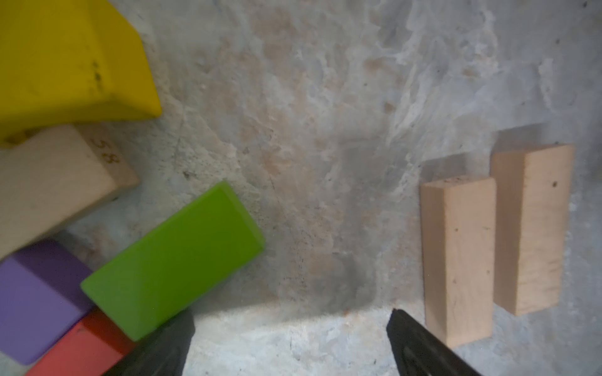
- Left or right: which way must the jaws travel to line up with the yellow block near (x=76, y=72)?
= left
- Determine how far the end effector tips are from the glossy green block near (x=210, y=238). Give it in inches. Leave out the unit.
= 2.0
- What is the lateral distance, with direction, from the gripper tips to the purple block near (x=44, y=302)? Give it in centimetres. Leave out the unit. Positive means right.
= -8.5
